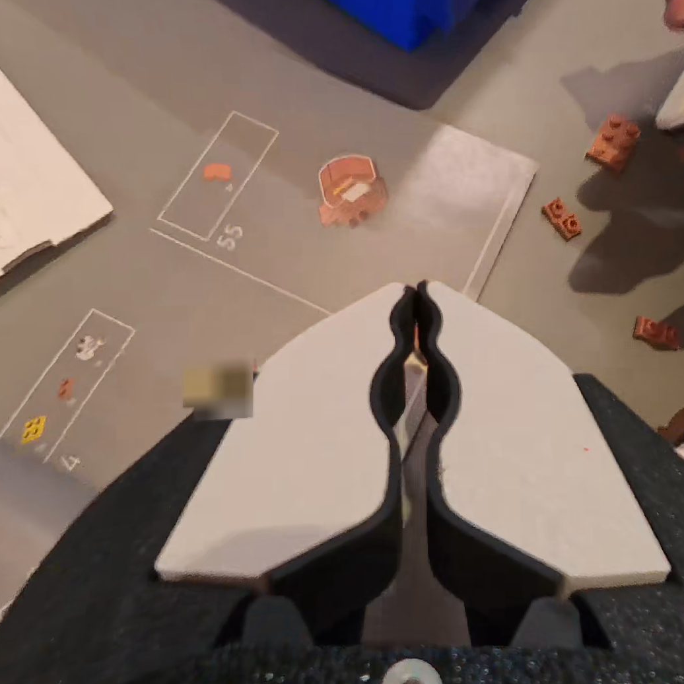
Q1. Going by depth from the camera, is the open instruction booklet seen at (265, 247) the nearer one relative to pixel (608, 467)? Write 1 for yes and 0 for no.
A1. 0

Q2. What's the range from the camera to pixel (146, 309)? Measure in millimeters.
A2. Pixel (146, 309) sits about 203 millimeters away.

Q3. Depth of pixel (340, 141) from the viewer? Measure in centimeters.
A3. Close to 21.6 centimeters.

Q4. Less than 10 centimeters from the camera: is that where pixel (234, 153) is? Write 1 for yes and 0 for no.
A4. 0

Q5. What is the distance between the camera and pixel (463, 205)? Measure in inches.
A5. 8.0 inches, roughly.

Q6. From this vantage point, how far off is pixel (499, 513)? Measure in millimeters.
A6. Looks like 68 millimeters.

